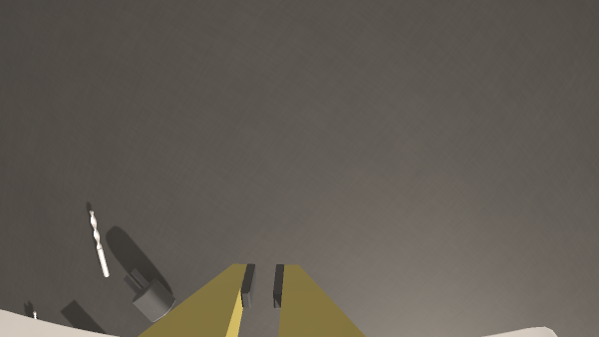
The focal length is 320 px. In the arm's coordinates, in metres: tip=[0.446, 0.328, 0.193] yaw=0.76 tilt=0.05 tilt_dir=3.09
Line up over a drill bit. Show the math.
Drill bit: at (99, 245)
Spot straight below the gripper: (291, 169)
Error right in the picture ≈ -0.162 m
Error up in the picture ≈ -0.063 m
Picture right, in the arm's axes = (cos(yaw), sin(yaw)) = (cos(0.76), sin(0.76)) = (0.725, 0.689)
Picture up, in the arm's axes = (-sin(yaw), cos(yaw)) = (-0.689, 0.725)
Move = error right × picture right + error up × picture up = -0.162 × (0.725, 0.689) + (-0.063) × (-0.689, 0.725) = (-0.074, -0.157) m
Target = tip + move = (0.446, 0.328) + (-0.074, -0.157) = (0.372, 0.171) m
Distance to move = √((-0.074)² + (-0.157)²) = 0.174 m
Lined up already (within 0.02 m)? 0.174 ≥ 0.02, so no
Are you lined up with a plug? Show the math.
Plug: at (150, 296)
Spot straight below the gripper: (291, 169)
Error right in the picture ≈ -0.109 m
Error up in the picture ≈ -0.094 m
Picture right, in the arm's axes = (cos(yaw), sin(yaw)) = (cos(0.76), sin(0.76)) = (0.725, 0.689)
Picture up, in the arm's axes = (-sin(yaw), cos(yaw)) = (-0.689, 0.725)
Move = error right × picture right + error up × picture up = -0.109 × (0.725, 0.689) + (-0.094) × (-0.689, 0.725) = (-0.014, -0.143) m
Target = tip + move = (0.446, 0.328) + (-0.014, -0.143) = (0.432, 0.185) m
Distance to move = √((-0.014)² + (-0.143)²) = 0.144 m
Lined up (within 0.02 m)? 0.144 ≥ 0.02, so no
